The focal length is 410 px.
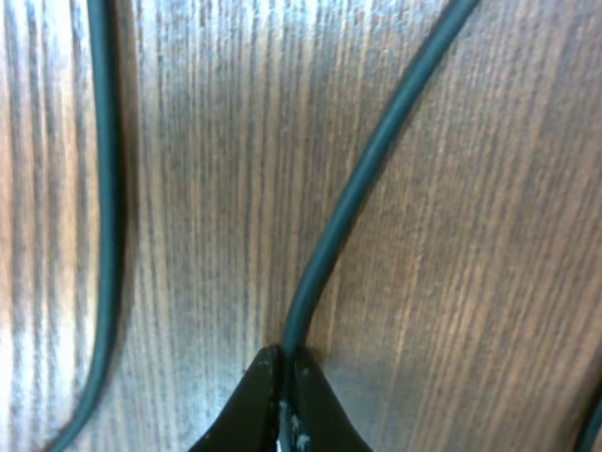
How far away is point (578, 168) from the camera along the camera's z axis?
0.082 metres

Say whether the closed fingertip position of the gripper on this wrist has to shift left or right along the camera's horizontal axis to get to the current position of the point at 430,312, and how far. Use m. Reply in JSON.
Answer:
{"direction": "right", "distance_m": 0.034}

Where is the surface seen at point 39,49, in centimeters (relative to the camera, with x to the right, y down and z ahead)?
(-5.0, -3.4, 7.6)

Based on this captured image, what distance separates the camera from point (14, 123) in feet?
0.265

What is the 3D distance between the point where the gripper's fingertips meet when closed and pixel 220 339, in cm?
1.7

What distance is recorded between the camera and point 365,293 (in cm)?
9.2

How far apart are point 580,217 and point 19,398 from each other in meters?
0.143

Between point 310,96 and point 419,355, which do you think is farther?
point 419,355

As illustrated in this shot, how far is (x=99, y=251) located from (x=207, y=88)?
43 millimetres

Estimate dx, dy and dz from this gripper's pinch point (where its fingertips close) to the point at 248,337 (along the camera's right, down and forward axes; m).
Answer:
(-0.009, -0.007, 0.002)

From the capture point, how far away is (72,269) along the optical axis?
0.092 meters

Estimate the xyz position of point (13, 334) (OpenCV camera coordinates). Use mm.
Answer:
(-72, 27, 98)

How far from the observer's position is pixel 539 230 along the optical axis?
0.087m

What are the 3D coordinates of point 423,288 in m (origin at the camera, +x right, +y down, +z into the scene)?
(0.027, 0.014, 0.092)

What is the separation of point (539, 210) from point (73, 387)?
119mm

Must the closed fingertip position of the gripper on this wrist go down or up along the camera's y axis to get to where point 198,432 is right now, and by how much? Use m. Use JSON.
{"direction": "down", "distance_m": 0.021}

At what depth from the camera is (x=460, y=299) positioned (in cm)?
9.3

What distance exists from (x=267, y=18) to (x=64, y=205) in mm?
57

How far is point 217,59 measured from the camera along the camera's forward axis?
7.6 cm

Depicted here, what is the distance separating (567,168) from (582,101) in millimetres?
13

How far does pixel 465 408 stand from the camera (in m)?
0.104

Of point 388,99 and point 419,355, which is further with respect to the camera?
point 419,355

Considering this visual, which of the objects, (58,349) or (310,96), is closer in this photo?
(310,96)

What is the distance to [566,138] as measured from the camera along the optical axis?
3.16 inches

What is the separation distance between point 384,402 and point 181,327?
54 millimetres
